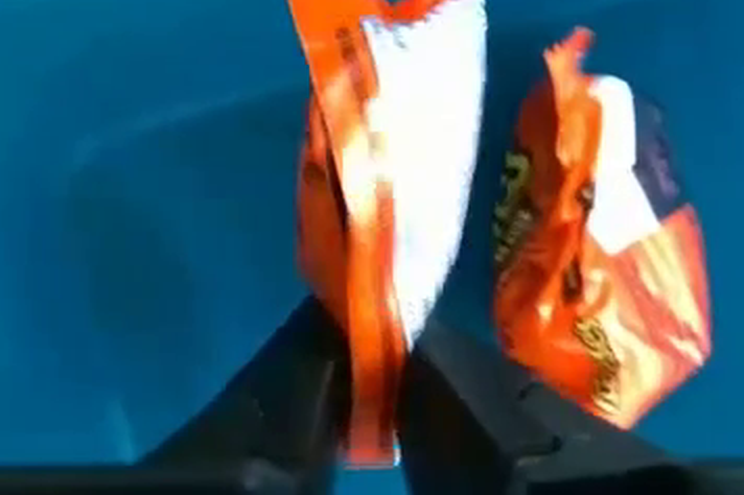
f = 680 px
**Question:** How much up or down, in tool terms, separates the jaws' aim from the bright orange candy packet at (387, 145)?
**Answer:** 3.5 cm up.

